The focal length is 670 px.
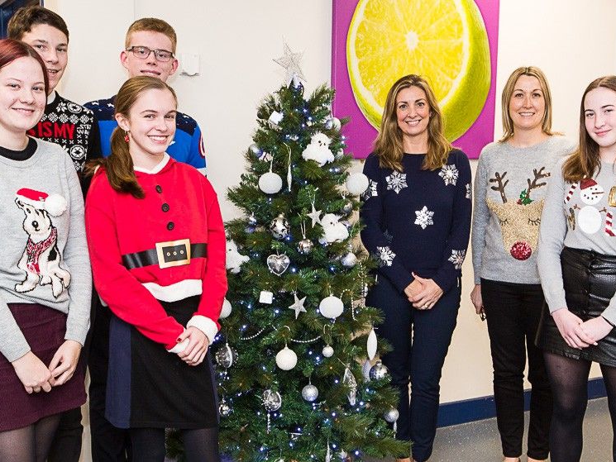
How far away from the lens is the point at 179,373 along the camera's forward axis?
6.50ft

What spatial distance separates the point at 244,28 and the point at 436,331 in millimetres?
1567

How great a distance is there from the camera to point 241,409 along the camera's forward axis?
8.36ft

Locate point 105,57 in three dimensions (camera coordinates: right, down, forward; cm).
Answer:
(-81, -69, 267)

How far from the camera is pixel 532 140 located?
9.28 feet

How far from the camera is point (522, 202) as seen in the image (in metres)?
2.75

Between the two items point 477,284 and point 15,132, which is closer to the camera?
point 15,132

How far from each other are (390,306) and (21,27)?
5.44 feet

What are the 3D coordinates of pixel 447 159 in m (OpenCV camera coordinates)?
(0.57, -0.29, 2.73)

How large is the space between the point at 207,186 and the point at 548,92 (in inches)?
61.4

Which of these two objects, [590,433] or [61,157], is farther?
[590,433]

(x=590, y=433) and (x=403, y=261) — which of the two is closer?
(x=403, y=261)

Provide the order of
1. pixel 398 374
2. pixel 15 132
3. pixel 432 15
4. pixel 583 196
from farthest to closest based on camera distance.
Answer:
1. pixel 432 15
2. pixel 398 374
3. pixel 583 196
4. pixel 15 132

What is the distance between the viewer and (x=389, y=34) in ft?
10.7

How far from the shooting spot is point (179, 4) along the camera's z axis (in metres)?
2.85

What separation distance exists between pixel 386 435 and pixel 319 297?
63 cm

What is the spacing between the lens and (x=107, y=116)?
2312 millimetres

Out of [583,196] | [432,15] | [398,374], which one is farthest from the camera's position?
[432,15]

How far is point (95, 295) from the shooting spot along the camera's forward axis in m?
2.03

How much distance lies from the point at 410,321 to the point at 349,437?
0.53 m

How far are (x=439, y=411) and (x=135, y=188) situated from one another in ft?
7.74

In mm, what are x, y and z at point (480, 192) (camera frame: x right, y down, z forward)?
(748, -165, 2904)

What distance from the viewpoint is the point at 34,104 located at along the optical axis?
172 centimetres
